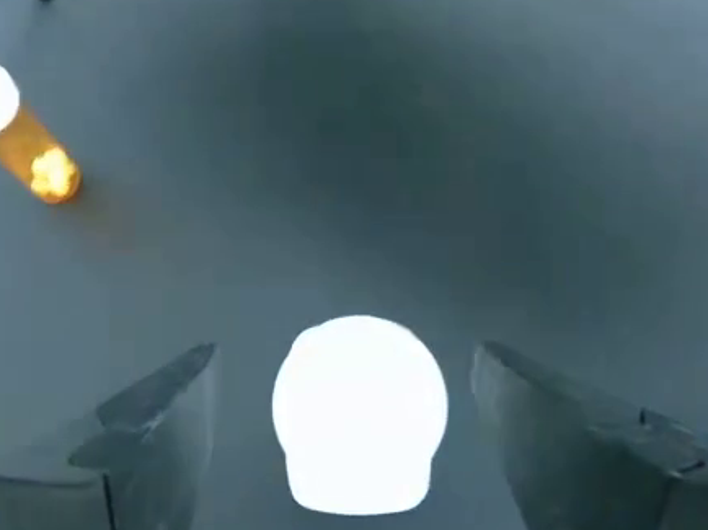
[request] My fingers vs the orange bottle near <8, 126>: how far apart, left to right?
Options: right by 11.7 cm | left by 11.7 cm
[reply] left by 11.7 cm
[request] To aim straight at the orange bottle near <8, 126>, how far up or down in the gripper's own frame should the gripper travel?
Options: down by 3.8 cm | up by 3.8 cm
[reply] up by 3.8 cm
